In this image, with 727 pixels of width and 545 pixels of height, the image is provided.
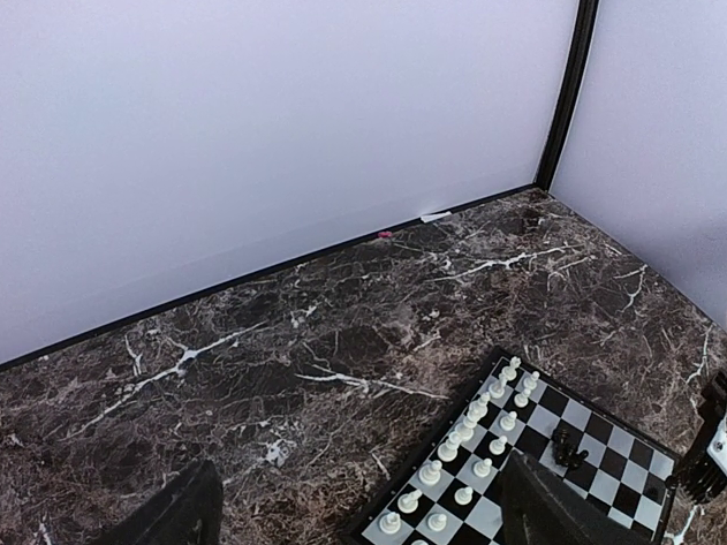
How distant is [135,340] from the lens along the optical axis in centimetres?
43.6

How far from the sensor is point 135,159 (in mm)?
378

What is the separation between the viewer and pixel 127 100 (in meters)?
0.335

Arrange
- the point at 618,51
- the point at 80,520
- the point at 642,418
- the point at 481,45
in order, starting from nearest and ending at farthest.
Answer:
the point at 80,520, the point at 642,418, the point at 481,45, the point at 618,51

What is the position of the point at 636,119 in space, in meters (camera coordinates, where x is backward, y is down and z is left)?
(-0.611, -0.300, -0.539)

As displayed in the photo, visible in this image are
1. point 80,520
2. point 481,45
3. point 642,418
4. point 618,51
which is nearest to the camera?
point 80,520

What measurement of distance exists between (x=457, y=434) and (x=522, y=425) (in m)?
0.076

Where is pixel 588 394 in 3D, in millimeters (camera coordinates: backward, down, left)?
(-415, 148, -275)

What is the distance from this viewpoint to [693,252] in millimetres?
588

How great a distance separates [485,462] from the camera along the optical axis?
12.91 inches

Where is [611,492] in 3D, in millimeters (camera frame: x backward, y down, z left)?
(-304, 222, -253)

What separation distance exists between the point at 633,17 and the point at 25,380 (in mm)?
1147

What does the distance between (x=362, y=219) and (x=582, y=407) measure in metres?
0.423

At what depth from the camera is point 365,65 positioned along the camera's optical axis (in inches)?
18.32

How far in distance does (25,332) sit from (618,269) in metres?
0.938

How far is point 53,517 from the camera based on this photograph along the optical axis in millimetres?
255

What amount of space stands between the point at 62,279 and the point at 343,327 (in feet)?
1.204

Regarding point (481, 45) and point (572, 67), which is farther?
point (572, 67)

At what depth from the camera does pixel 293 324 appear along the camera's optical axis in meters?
0.478

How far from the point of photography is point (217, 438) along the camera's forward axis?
356 millimetres

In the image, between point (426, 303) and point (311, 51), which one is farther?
point (426, 303)

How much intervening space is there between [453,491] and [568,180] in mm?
751

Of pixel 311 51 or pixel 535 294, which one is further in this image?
pixel 535 294
